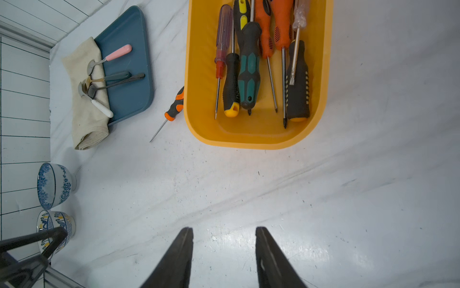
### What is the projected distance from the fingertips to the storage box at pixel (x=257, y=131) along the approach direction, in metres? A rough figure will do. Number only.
0.16

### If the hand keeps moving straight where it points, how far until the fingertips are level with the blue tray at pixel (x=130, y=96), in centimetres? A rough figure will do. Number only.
31

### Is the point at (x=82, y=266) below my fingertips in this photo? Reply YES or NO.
YES

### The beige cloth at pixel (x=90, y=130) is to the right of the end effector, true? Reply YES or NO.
NO

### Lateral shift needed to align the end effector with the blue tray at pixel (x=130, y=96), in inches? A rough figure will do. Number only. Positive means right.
-8

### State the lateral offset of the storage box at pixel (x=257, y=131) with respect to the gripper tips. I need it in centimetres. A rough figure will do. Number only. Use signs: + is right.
+5

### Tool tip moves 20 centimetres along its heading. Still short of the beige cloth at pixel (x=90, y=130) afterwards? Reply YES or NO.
YES

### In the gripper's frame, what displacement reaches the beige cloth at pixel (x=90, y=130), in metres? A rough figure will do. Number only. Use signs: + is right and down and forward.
-0.30, +0.05, +0.27

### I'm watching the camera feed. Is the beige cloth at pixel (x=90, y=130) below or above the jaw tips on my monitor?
above

